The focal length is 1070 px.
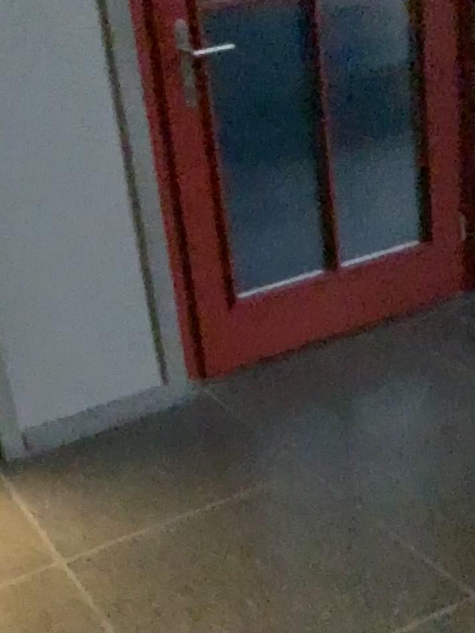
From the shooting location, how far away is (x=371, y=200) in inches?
150

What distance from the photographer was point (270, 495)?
2.68m

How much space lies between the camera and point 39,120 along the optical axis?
9.38ft

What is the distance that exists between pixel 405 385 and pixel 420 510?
69 centimetres

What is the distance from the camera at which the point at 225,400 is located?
3211mm

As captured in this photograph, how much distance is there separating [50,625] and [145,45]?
1590 millimetres

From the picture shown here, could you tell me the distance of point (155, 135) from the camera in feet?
10.1

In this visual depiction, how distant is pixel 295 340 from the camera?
3507mm

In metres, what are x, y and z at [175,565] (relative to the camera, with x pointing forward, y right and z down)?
(2.45, -0.14, 0.58)

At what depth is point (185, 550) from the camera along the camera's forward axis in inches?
98.4

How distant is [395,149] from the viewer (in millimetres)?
3806

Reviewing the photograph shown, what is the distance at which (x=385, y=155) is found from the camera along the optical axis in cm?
380

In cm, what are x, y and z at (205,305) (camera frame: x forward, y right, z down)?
(334, -10, -3)

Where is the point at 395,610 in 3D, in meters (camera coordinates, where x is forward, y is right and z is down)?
(2.19, 0.33, 0.61)
